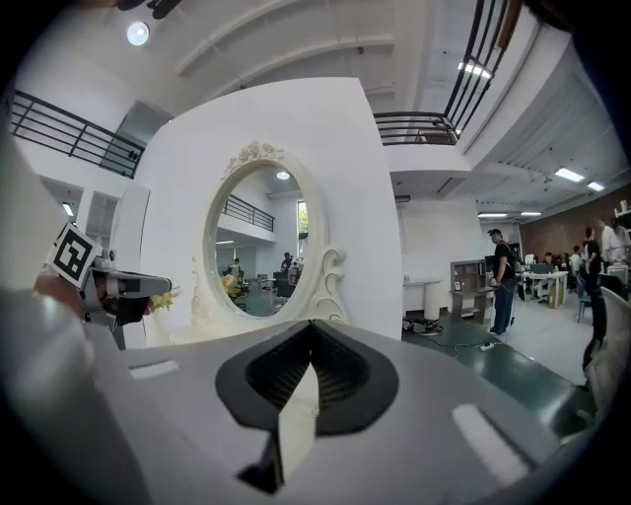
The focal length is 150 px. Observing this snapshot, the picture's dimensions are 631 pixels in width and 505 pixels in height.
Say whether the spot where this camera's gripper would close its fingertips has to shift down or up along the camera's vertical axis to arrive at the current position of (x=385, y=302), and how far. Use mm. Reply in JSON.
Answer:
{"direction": "down", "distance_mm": 100}

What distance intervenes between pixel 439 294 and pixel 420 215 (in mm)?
1820

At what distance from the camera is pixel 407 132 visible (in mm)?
2011

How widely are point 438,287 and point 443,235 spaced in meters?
1.202

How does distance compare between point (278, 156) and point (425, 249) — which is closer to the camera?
point (278, 156)

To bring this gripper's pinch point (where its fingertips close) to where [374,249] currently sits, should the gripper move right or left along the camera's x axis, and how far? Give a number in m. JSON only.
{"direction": "right", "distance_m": 0.180}

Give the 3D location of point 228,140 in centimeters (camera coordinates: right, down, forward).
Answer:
(-42.9, -54.5, 59.5)

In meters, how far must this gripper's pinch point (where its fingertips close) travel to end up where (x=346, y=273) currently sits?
0.327

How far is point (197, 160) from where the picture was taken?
64.9 cm

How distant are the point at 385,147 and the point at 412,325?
3.324m

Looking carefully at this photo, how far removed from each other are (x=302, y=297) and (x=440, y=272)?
150.37 inches

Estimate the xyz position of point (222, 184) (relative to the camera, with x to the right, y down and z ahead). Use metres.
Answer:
(-0.392, -0.275, 0.558)

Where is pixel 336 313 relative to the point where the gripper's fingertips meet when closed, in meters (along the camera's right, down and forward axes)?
(0.071, 0.124, 0.281)

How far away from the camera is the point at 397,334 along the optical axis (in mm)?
369

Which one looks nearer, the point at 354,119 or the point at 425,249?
the point at 354,119

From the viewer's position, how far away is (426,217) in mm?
2939

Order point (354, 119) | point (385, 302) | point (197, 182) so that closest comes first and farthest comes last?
1. point (385, 302)
2. point (354, 119)
3. point (197, 182)

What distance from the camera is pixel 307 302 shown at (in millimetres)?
398

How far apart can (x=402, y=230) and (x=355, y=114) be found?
10.701ft

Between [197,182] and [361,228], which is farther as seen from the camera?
[197,182]

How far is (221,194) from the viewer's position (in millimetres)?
576

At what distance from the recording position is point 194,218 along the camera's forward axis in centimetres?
58.7

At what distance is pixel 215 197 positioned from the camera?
1.846 feet

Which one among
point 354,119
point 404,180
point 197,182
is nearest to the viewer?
point 354,119

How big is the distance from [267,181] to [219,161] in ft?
1.055

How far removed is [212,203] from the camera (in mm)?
563

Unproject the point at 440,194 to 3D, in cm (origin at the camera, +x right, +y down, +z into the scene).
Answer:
(281.8, -119.5, 262.3)
